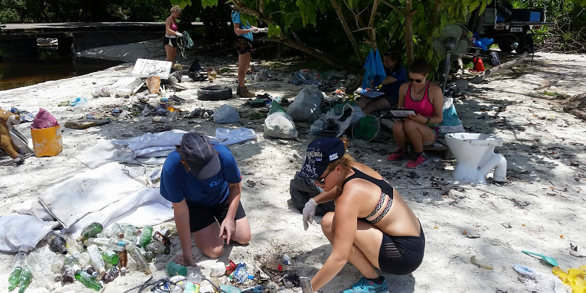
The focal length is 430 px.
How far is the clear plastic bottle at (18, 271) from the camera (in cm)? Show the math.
Edges: (22, 251), (11, 291)
Actual span: about 27.5 cm
Apparent span = sqrt((22 - 11)^2 + (291 - 251)^2) = 41 px
Depth = focal length * actual span / apparent span = 430 * 27.5 / 41 = 288.4 cm
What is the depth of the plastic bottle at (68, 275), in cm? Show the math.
Edges: (67, 265), (67, 284)
Actual span: about 12.2 cm
Apparent span = 284 - 265 = 19 px
Depth = focal length * actual span / apparent span = 430 * 12.2 / 19 = 276.1 cm
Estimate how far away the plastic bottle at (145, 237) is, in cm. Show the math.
Edges: (148, 225), (143, 247)
Actual span: about 16.7 cm
Apparent span = sqrt((148 - 143)^2 + (247 - 225)^2) = 23 px
Depth = focal length * actual span / apparent span = 430 * 16.7 / 23 = 312.2 cm
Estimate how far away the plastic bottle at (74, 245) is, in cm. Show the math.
Edges: (69, 234), (76, 258)
Actual span: about 17.7 cm
Apparent span = sqrt((76 - 69)^2 + (258 - 234)^2) = 25 px
Depth = focal length * actual span / apparent span = 430 * 17.7 / 25 = 304.4 cm
